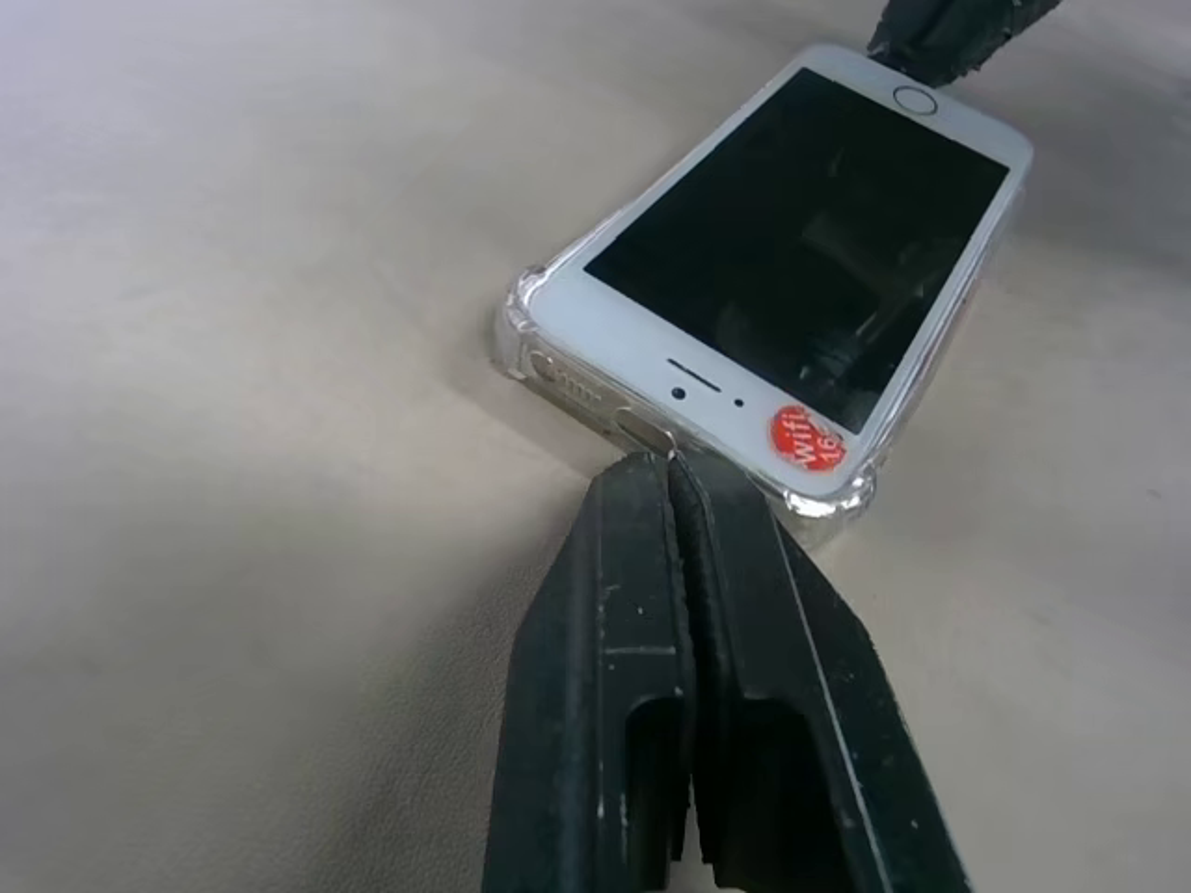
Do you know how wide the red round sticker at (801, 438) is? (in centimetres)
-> 1.1cm
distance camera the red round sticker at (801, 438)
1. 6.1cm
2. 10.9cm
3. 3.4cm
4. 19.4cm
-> 2
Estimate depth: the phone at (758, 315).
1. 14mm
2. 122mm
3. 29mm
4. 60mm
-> 2
